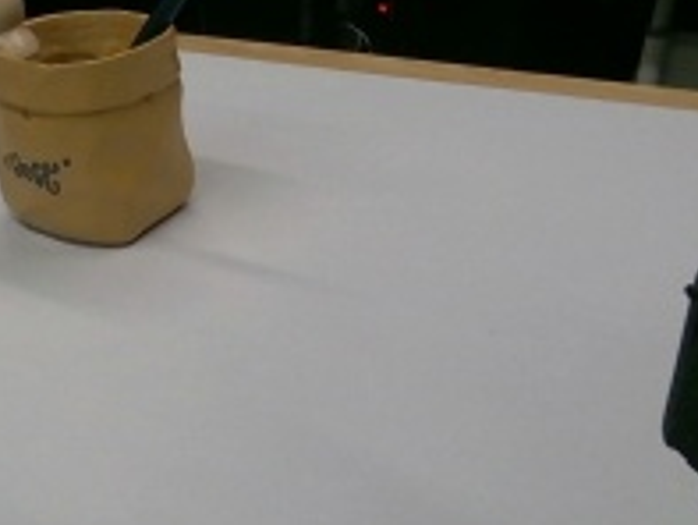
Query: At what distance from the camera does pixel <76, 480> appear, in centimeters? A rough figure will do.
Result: The camera is 20 centimeters from pixel <76, 480>.
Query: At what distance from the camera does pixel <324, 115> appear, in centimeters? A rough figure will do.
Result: The camera is 42 centimeters from pixel <324, 115>.
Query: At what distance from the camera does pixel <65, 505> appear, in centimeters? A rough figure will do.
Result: The camera is 19 centimeters from pixel <65, 505>.
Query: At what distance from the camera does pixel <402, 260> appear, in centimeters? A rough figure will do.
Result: The camera is 29 centimeters from pixel <402, 260>.
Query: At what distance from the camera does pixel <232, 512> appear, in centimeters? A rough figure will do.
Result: The camera is 19 centimeters from pixel <232, 512>.
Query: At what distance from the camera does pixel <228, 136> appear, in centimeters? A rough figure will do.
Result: The camera is 40 centimeters from pixel <228, 136>.
